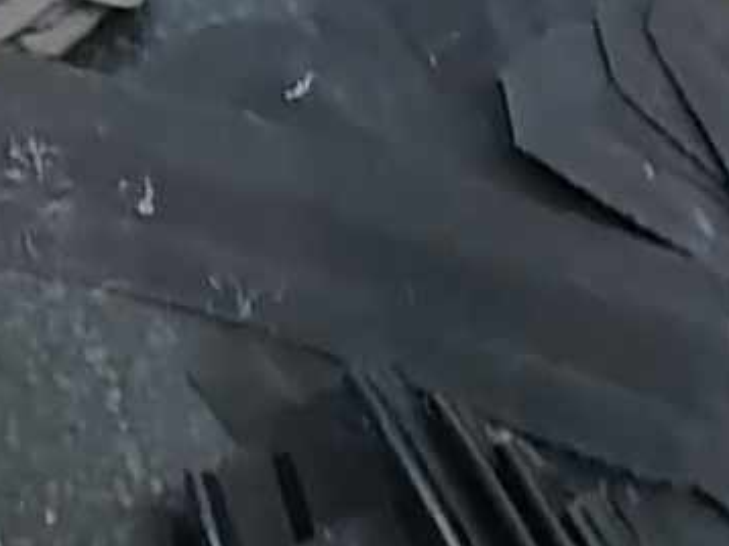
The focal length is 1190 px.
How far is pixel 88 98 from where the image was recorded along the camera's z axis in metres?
0.19

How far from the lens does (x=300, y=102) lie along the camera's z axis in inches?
7.92

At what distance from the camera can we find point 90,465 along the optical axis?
18.3 centimetres

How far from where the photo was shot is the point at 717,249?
0.19m

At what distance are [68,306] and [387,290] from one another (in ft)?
0.17

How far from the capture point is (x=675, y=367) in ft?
0.60

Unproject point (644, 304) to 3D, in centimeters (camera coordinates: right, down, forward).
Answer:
(4.2, 0.5, 18.7)

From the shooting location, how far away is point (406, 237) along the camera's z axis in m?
0.19

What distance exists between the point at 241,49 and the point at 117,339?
55 mm

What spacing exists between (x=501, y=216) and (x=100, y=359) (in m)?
0.07

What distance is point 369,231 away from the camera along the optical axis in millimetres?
194

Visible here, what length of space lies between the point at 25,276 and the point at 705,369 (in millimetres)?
107

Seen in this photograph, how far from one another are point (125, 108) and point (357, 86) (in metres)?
0.04

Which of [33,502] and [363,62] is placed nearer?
[33,502]

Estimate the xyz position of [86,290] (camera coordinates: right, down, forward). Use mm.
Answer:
(-45, 3, 192)

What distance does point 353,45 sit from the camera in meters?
0.21

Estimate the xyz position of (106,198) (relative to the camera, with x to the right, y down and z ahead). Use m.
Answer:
(-0.042, -0.012, 0.193)

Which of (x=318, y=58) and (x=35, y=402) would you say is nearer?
(x=35, y=402)

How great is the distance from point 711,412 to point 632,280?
0.02m

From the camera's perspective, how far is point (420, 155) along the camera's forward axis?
19.7 cm
